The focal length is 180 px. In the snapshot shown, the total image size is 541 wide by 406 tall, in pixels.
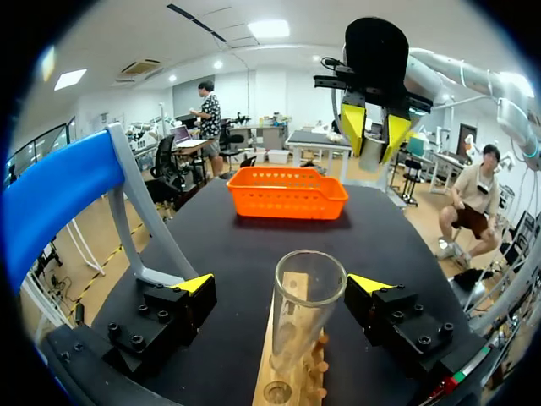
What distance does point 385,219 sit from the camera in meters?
0.447

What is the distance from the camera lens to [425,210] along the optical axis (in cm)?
204.1

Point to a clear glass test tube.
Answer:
(308, 309)

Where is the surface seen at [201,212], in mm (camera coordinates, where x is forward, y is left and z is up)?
(471, 217, -3)

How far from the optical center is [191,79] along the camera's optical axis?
13.310 ft

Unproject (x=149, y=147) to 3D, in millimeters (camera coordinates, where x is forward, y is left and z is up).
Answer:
(2423, 2304, 1138)

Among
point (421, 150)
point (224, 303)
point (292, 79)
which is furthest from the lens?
point (292, 79)

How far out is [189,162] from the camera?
2.705 metres

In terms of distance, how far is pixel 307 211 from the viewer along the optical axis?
43.1cm

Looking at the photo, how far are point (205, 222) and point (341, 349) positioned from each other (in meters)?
0.402

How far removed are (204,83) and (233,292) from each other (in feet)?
9.460

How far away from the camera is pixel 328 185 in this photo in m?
0.521

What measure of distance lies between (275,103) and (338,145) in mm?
3598

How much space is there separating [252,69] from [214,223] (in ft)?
18.029

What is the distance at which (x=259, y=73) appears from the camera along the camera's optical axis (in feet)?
12.581

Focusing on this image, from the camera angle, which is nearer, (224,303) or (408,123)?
(408,123)

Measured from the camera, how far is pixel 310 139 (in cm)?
172.0

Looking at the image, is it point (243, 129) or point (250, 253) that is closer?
point (250, 253)
